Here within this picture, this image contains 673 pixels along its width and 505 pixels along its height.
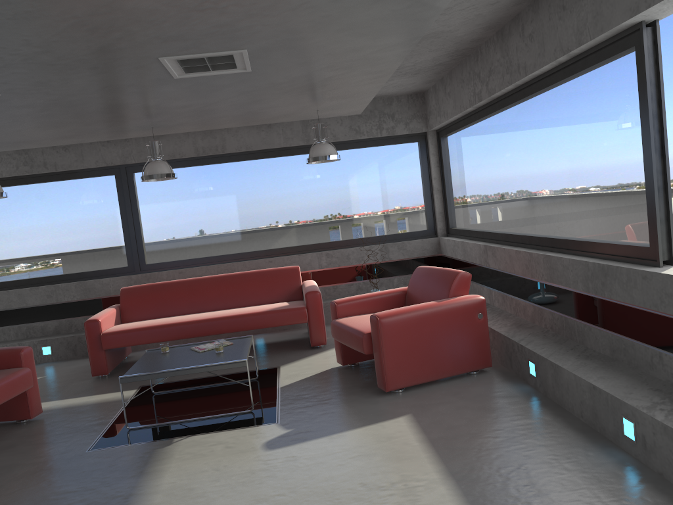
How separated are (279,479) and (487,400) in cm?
174

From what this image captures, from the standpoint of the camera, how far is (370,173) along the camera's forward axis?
325 inches

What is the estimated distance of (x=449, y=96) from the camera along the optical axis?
6980mm

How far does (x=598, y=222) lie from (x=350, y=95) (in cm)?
265

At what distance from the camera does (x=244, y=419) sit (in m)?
4.59

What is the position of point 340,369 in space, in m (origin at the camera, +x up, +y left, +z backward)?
(-1.13, -0.04, -5.67)

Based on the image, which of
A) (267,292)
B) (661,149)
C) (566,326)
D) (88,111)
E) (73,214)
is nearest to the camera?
(661,149)

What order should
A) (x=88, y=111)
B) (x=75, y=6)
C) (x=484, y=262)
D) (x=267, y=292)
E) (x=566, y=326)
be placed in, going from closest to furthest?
(x=75, y=6), (x=566, y=326), (x=88, y=111), (x=484, y=262), (x=267, y=292)

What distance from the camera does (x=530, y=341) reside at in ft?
15.6

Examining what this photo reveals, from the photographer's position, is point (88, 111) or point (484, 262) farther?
point (484, 262)

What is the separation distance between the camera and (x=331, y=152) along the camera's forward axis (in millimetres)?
6361

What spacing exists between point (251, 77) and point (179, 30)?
1.33 m

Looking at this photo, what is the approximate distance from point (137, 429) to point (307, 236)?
13.6 feet

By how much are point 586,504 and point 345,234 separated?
5.76 metres

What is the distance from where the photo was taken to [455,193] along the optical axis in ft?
25.9

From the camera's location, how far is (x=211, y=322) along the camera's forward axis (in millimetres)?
6363

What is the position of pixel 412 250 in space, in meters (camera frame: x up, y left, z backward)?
(0.03, -1.07, -8.24)

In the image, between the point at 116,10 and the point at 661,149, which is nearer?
the point at 116,10

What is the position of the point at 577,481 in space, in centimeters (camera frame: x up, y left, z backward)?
(-120, -126, -305)

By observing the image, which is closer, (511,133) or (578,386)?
(578,386)

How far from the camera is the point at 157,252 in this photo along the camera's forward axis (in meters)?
8.07

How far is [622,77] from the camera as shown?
3870 mm

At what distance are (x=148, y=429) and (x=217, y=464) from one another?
1.09 m
